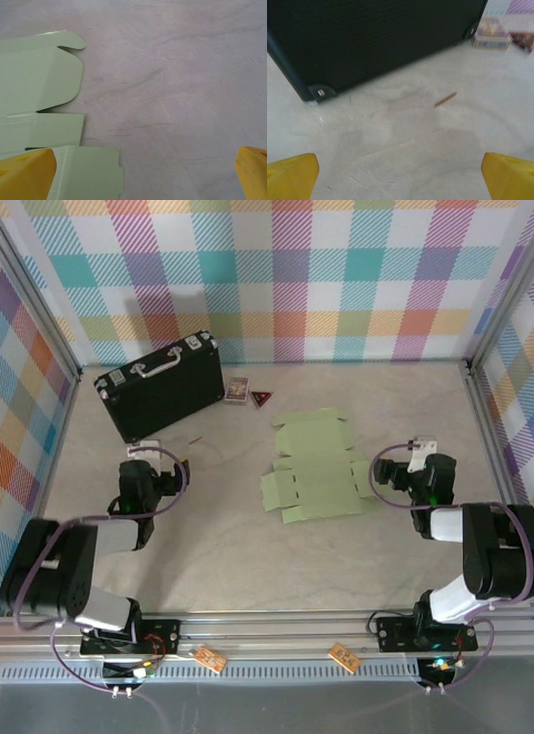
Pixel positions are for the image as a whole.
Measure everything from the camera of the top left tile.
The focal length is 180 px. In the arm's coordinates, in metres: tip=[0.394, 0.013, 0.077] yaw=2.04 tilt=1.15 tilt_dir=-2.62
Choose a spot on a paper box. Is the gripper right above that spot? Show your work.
Paper box: pixel (38, 84)
Where the gripper would land: (154, 185)
Offset right in the image: about -0.140 m
Offset up in the image: about 0.117 m
Image right, in the arm's axes = (cos(yaw), sin(yaw)) = (cos(2.04), sin(2.04)) = (-0.452, 0.892)
Image up, in the arm's axes = (-sin(yaw), cos(yaw)) = (-0.892, -0.452)
Move = offset right * image right + offset up * image up = -0.140 * (-0.452, 0.892) + 0.117 * (-0.892, -0.452) = (-0.041, -0.178) m
New position = tip + move = (0.394, 0.013) + (-0.041, -0.178) = (0.353, -0.165) m
Distance to move = sqrt((-0.041)^2 + (-0.178)^2) = 0.183 m
Lined up (within 0.02 m)? 0.183 >= 0.02, so no
